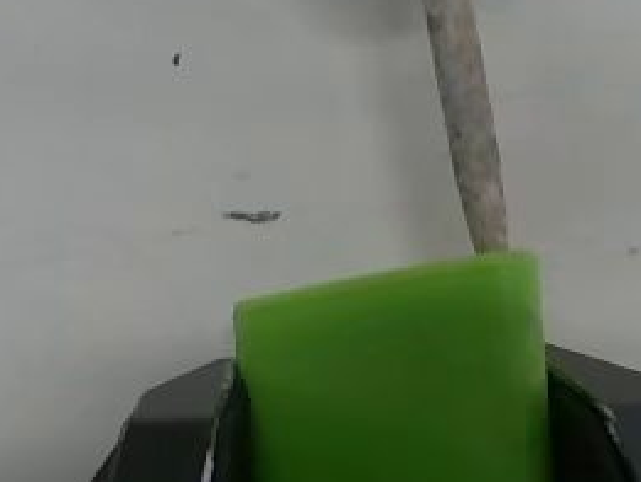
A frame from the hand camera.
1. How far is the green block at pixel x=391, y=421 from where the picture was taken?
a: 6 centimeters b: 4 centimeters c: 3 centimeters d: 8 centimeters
d: 8 centimeters
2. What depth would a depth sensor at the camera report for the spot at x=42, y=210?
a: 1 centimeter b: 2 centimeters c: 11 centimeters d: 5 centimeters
c: 11 centimeters
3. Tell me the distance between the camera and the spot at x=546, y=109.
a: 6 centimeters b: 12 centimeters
b: 12 centimeters
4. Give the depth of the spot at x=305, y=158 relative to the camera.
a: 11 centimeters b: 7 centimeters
a: 11 centimeters
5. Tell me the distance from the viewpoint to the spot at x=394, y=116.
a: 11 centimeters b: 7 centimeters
a: 11 centimeters
